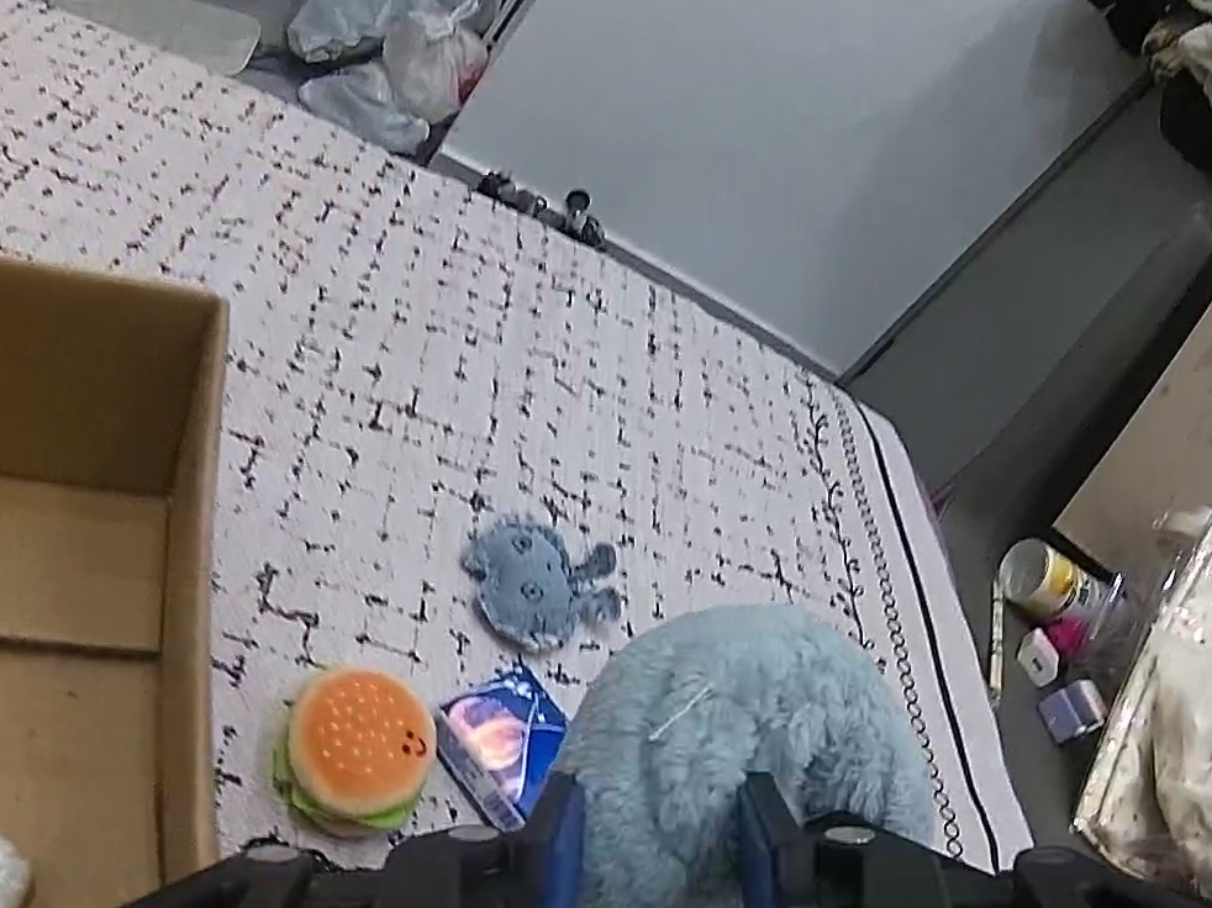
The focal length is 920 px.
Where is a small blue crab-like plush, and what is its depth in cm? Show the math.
Location: (535, 586)
Opposite edges: (472, 599), (615, 556)
Span in pixels = sqrt((615 - 472)^2 + (599 - 556)^2) = 149 px
True span ≈ 6.8 cm
Distance from the camera = focal length * true span / span in pixels = 920 * 6.8 / 149 = 42.0 cm
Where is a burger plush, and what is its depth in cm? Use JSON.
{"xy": [356, 747], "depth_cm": 27.6}
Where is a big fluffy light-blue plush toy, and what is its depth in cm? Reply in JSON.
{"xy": [738, 728], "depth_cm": 15.3}
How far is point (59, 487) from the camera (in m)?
0.275
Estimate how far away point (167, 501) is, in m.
0.298
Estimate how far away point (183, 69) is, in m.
0.492
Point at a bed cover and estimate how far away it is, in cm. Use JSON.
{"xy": [430, 309], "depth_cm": 50.1}
